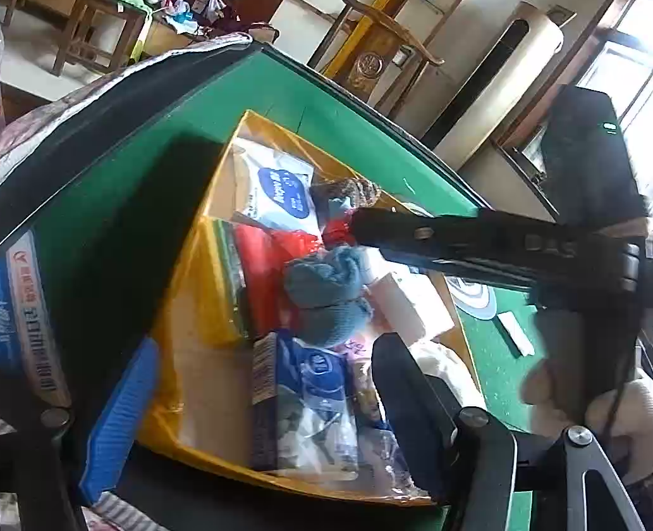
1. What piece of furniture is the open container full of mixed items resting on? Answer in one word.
Table
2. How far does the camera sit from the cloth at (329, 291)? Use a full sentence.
Relative to the camera, the cloth at (329, 291) sits at a depth of 8.0 in.
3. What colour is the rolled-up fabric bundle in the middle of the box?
It is a greyish blue.
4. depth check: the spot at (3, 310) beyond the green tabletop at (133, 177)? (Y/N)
N
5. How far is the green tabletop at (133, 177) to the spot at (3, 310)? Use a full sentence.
Taking depth into account, the green tabletop at (133, 177) and the spot at (3, 310) are 5.6 in apart.
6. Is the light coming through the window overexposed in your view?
Yes, the window area at the upper right is washed out to bright white.
